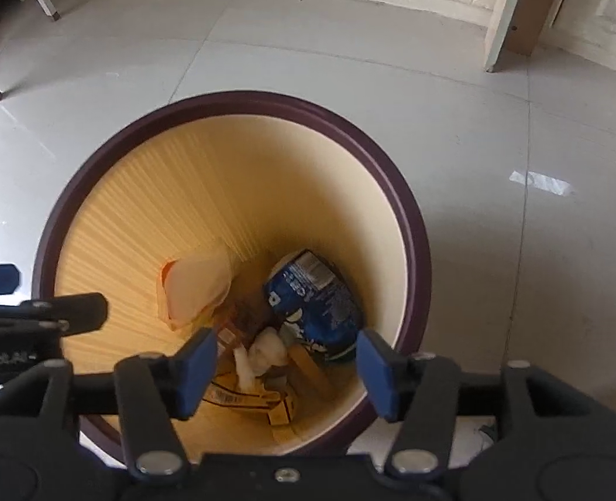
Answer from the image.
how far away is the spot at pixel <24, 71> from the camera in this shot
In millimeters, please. 1012 mm
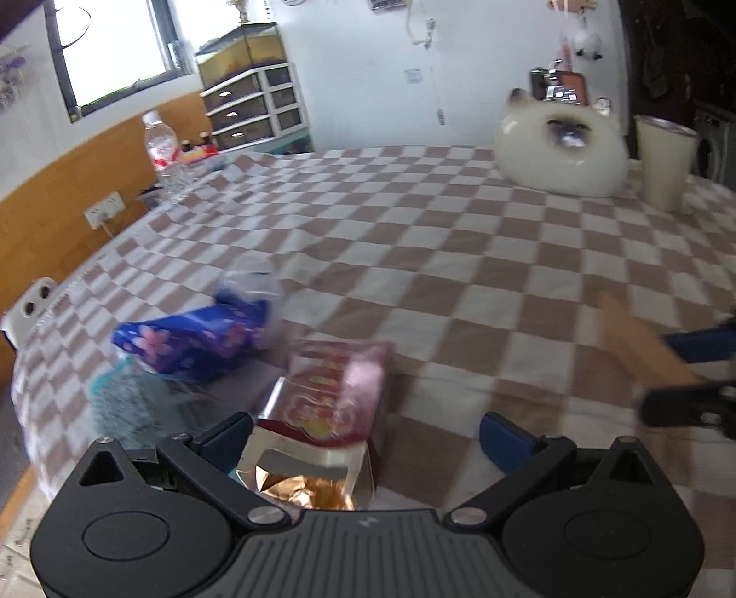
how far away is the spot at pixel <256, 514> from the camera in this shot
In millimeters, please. 61 mm
